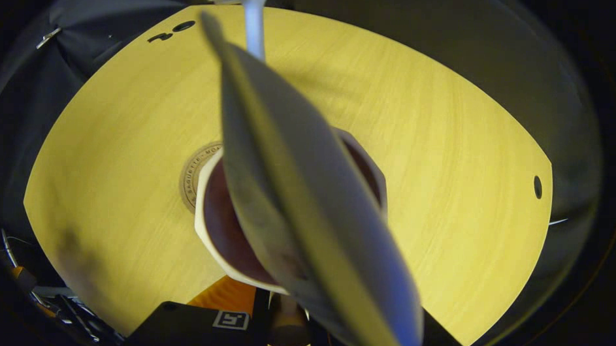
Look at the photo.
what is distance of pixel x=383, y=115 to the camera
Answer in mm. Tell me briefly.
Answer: Seen from the camera, pixel x=383, y=115 lies at a depth of 232mm.
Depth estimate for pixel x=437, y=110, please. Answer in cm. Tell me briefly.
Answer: The distance from the camera to pixel x=437, y=110 is 24.4cm.
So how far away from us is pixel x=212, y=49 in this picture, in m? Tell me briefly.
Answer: From the viewpoint of this photo, pixel x=212, y=49 is 0.256m away.
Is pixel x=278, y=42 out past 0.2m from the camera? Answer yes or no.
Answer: Yes.
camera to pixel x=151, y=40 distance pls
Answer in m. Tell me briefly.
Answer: From the viewpoint of this photo, pixel x=151, y=40 is 0.269m away.
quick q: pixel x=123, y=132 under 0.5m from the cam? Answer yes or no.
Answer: Yes.
